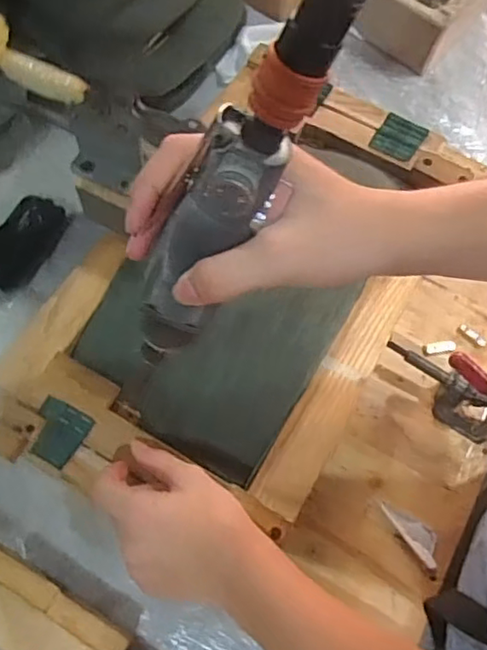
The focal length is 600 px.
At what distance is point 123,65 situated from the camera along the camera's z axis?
25.64 inches

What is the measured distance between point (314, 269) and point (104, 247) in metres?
0.324

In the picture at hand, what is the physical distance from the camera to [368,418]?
1.897ft

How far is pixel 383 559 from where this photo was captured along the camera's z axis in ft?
1.738

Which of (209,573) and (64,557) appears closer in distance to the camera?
(209,573)

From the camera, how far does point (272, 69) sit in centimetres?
24.3

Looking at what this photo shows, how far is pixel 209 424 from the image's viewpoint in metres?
0.511

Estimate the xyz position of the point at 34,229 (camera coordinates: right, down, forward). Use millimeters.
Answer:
(-223, -102, 629)

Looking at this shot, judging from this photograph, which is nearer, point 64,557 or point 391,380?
point 64,557

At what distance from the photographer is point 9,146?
67.4 cm

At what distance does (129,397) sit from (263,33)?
50.9 cm

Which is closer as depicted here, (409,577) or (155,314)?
(155,314)

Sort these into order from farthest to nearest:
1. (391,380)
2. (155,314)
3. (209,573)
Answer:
(391,380)
(209,573)
(155,314)

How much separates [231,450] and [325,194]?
26.4 centimetres

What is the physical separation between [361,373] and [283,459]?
0.368 ft

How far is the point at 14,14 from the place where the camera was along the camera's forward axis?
1.934 ft

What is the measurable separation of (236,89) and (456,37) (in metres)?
0.330

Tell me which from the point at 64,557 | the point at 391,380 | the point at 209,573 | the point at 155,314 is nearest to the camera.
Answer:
the point at 155,314

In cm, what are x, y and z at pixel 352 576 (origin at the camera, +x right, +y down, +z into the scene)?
(9.4, 21.7, 52.5)

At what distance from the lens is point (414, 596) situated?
51.9 cm

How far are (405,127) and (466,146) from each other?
0.121m

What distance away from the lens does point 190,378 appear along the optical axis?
1.705 ft

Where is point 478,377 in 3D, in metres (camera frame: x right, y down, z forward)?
(0.206, 0.046, 0.539)
